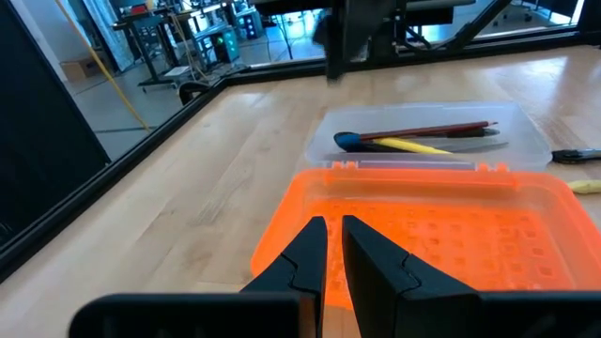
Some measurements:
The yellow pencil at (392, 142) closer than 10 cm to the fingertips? no
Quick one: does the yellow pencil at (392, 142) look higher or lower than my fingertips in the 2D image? higher
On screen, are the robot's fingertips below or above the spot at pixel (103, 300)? above
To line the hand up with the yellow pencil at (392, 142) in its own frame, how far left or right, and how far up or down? right: 8.6 cm, down: 2.6 cm
